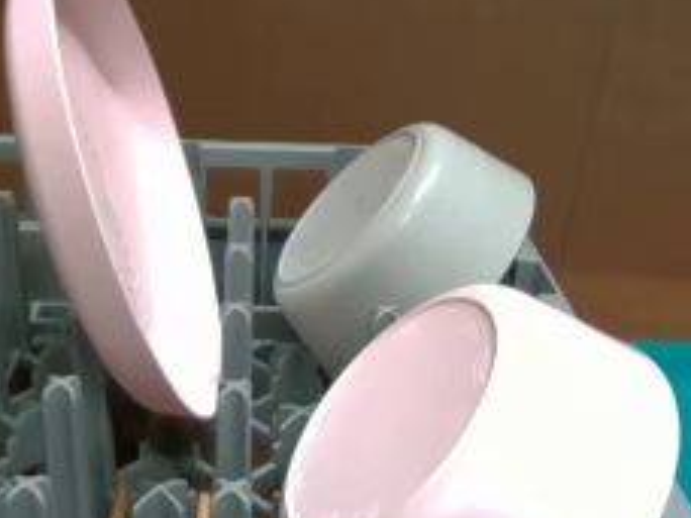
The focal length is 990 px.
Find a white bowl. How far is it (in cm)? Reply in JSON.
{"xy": [413, 228], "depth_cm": 36.4}
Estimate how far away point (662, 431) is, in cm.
24.2
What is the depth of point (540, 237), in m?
0.611
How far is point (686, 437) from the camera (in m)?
0.445
